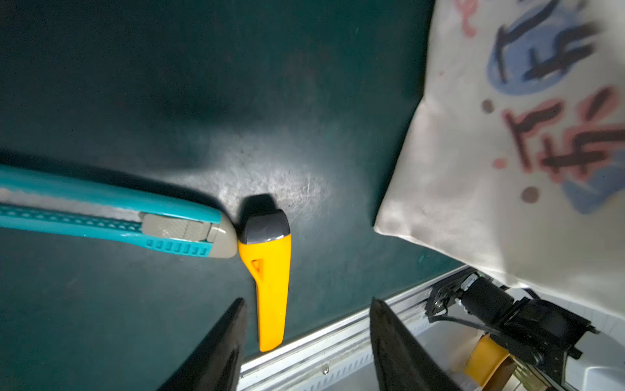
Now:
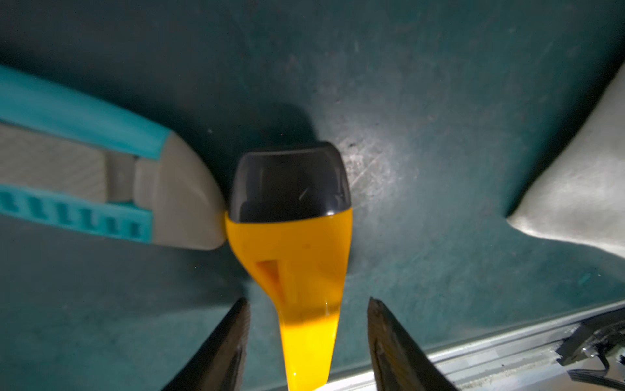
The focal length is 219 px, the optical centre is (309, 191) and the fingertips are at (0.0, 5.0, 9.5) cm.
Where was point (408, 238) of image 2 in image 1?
[321, 244]
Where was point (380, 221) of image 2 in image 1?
[306, 238]
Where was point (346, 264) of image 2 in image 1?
[290, 261]
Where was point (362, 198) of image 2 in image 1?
[296, 227]
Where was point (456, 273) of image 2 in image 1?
[349, 262]
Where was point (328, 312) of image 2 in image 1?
[282, 289]
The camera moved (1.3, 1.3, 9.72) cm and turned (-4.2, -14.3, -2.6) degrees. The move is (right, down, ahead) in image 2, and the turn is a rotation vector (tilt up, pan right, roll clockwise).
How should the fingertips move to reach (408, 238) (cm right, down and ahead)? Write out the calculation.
In image 1: (321, 244)
Lens distortion: small
Without the rotation = (321, 244) rotated by (4.2, 14.3, 2.6) degrees = (375, 231)
Parallax in x = 375 − 408 = -33 px
Pixels from centre = 375 − 309 = 66 px
Depth = (focal length × move right − pixels from centre × move ahead) ÷ parallax = (219 × 1.3 − 66 × 9.72) ÷ (-33) = (284.7 − 641.52) ÷ (-33) = -356.82 ÷ (-33) = 10.8 cm
Right of the camera = (x − centre x) × depth ÷ focal length = (408 − 309) × 10.8 ÷ 219 = 4.9 cm
Down from the camera = (y − centre y) × depth ÷ focal length = (238 − 191) × 10.8 ÷ 219 = 2.3 cm
From the fingertips = (right, down, depth) − fingertips = (4.9, 2.3, 10.8) − (0.0, 5.0, 9.5) = (4.9, -2.7, 1.3) cm
Would closing now pinch that exact spot? no
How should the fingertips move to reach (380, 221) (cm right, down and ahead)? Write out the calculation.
In image 1: (306, 238)
Lens distortion: small, but non-square pixels can throw off triangulation
Depth ≈ 9.6 cm
Right of the camera = (x − centre x) × depth ÷ focal length = (380 − 309) × 9.6 ÷ 219 = 3.1 cm
Down from the camera = (y − centre y) × depth ÷ focal length = (221 − 191) × 9.6 ÷ 219 = 1.3 cm
From the fingertips = (right, down, depth) − fingertips = (3.1, 1.3, 9.6) − (0.0, 5.0, 9.5) = (3.1, -3.7, 0.1) cm
Would closing now pinch that exact spot? no
